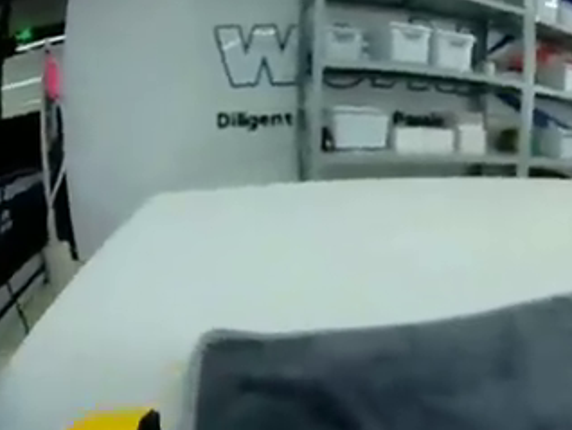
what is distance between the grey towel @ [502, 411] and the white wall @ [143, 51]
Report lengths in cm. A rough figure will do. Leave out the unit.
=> 278
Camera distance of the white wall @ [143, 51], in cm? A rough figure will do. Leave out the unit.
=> 237
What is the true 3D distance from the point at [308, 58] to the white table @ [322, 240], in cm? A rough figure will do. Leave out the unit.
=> 226
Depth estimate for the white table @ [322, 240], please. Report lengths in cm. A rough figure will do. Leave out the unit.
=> 58
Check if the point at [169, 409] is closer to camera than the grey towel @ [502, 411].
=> No
